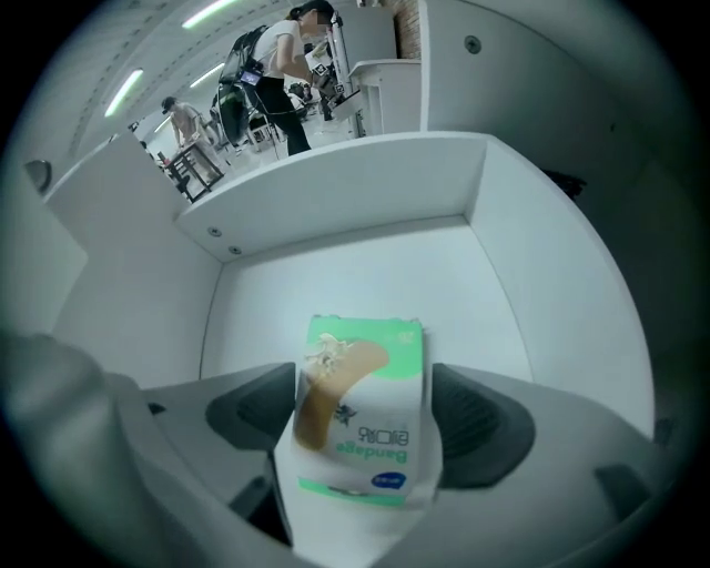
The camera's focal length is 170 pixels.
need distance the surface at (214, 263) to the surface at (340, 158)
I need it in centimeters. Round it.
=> 18 centimeters
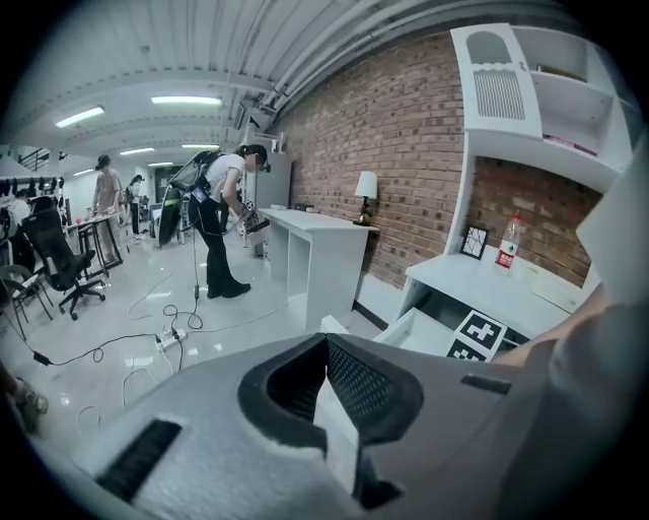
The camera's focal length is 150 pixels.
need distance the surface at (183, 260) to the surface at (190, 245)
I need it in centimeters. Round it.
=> 81 centimeters
